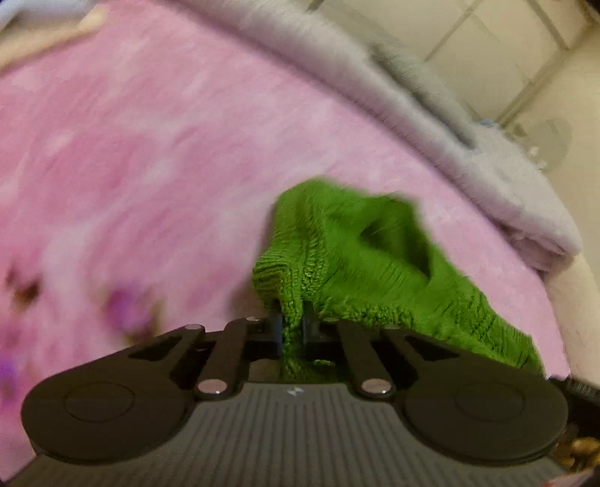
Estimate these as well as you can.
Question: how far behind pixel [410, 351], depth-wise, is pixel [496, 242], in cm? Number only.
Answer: 64.0

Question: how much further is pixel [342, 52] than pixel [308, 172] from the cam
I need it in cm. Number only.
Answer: 18.6

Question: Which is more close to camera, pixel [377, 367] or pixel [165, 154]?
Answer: pixel [377, 367]

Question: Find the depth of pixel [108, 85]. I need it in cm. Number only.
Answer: 21.6

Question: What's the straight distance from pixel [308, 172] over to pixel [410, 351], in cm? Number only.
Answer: 28.1

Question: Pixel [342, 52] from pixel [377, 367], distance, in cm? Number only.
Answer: 64.8

